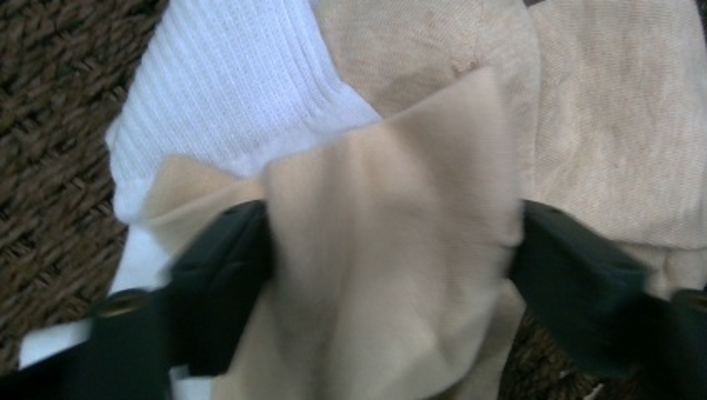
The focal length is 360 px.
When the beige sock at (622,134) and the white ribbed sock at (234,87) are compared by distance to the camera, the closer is the white ribbed sock.
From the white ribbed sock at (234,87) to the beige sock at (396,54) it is 45 millimeters.
